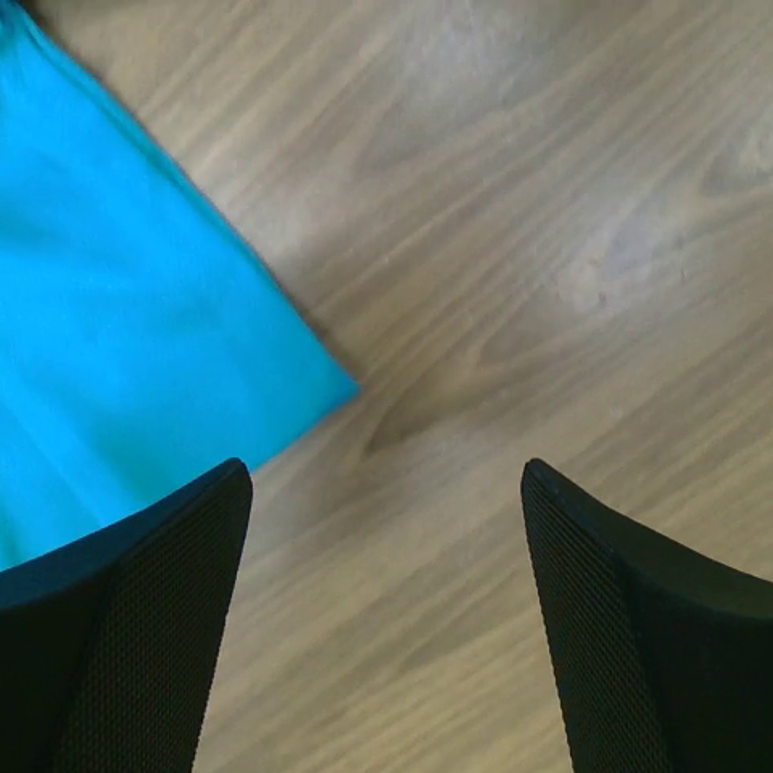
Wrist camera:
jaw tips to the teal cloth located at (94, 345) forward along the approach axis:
5 cm
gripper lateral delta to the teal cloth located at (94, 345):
left by 9 cm
